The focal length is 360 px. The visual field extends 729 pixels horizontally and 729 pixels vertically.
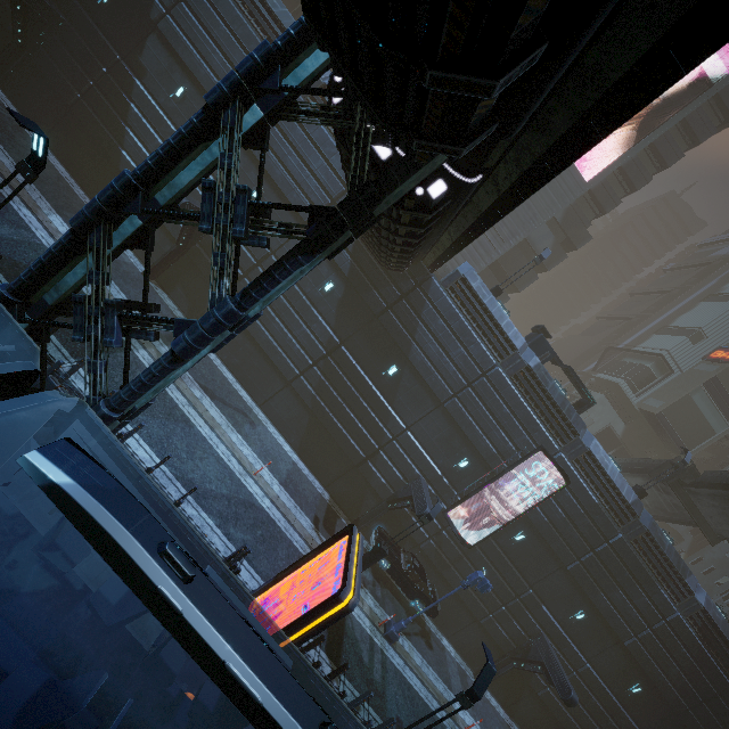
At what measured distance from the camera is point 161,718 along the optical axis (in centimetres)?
466

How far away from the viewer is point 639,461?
2755cm

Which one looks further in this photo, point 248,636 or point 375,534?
point 375,534

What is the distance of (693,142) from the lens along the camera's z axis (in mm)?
30750

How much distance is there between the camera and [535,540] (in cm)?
2098

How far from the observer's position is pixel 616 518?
68.5ft

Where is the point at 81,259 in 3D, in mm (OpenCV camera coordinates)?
(-5102, -1899, 6570)

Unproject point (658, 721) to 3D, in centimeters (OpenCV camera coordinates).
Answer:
(1802, 2186, 2231)

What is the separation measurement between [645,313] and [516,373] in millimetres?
40583

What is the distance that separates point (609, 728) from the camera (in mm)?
22219

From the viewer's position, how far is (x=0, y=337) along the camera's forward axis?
23.8 ft

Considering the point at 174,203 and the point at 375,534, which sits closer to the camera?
the point at 174,203

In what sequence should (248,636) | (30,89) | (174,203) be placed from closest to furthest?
(248,636) → (174,203) → (30,89)

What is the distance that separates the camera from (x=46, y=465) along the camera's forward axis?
3.59 meters

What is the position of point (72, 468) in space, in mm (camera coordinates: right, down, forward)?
(-2995, 1068, 3736)

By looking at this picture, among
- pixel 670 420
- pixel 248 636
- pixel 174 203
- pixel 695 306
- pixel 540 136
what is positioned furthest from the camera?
pixel 695 306

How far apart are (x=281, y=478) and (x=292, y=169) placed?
51.0ft

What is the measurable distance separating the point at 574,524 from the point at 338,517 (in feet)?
43.7

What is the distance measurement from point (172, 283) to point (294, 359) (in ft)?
25.6

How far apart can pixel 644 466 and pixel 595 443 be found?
10190mm

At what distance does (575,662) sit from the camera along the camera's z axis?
21703mm

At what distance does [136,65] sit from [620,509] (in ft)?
116

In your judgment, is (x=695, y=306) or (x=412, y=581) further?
(x=695, y=306)
